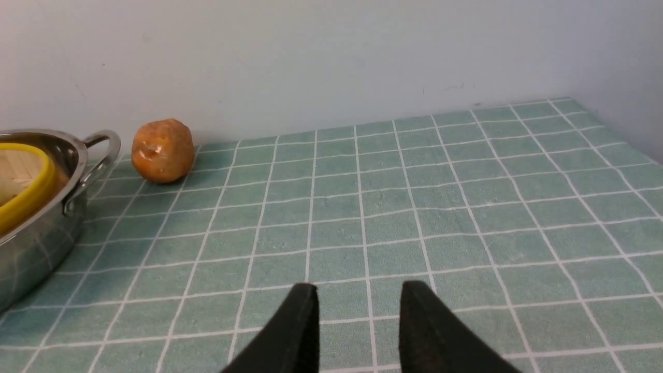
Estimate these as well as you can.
The distance between the camera and point <123, 346> comes out to thirty-four centimetres.
The camera sees point <292, 118> at a depth of fifty-nine centimetres.
In camera coordinates, point <577, 318> has a depth of thirty centimetres.
Between point <313, 264> and point <292, 118>, the distance is twenty-six centimetres.
